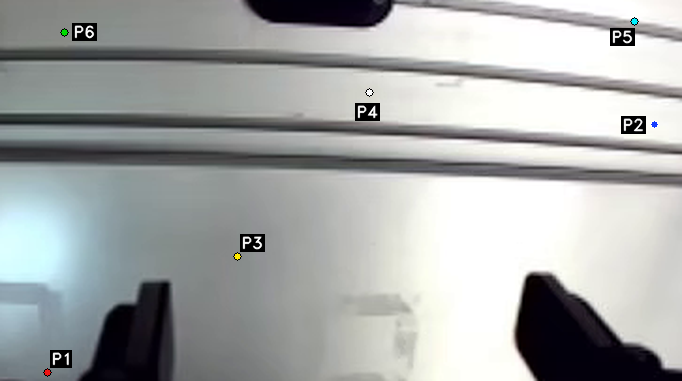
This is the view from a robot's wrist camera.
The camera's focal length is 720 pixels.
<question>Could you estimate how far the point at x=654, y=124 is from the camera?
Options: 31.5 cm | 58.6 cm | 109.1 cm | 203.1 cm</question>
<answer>58.6 cm</answer>
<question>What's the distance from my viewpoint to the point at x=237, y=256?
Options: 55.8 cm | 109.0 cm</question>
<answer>55.8 cm</answer>
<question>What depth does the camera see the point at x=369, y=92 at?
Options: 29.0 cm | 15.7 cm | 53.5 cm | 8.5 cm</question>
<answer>53.5 cm</answer>
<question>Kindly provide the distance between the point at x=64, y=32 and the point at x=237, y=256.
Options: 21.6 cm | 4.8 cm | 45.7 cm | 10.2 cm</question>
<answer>21.6 cm</answer>
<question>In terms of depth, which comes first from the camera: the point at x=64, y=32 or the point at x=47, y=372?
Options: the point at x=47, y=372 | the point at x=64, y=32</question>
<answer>the point at x=64, y=32</answer>
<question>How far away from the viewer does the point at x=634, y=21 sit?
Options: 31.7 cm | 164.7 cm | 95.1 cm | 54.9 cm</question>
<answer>54.9 cm</answer>
